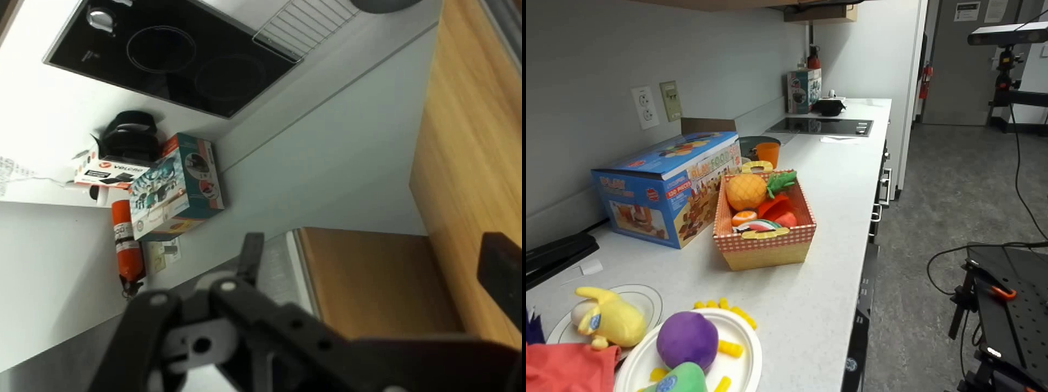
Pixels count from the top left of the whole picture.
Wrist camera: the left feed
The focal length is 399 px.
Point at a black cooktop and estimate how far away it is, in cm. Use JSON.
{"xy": [170, 60], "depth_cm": 90.6}
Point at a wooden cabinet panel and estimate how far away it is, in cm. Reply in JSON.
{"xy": [376, 277], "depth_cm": 36.4}
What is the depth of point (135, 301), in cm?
10.7
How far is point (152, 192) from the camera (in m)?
1.295
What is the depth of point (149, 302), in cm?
10.6
